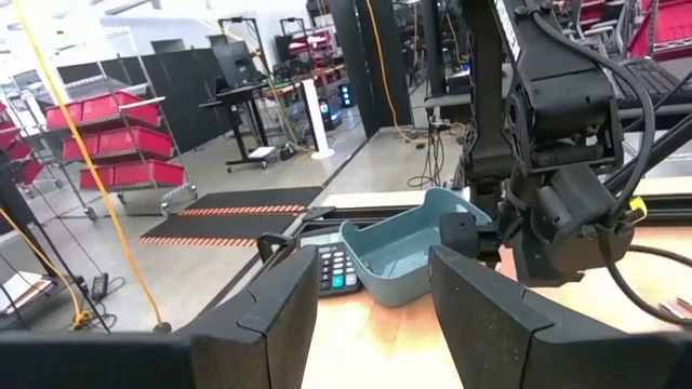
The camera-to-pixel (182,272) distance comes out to 2.43 m.
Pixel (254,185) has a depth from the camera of 3.81 m.
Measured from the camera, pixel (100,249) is 3.13 m away.
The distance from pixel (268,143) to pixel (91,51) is 2.26 m.
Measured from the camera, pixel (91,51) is 3.87 m away.
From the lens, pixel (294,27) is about 5.50 m away.
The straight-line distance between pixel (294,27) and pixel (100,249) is 4.18 m.
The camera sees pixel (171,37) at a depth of 4.95 m.
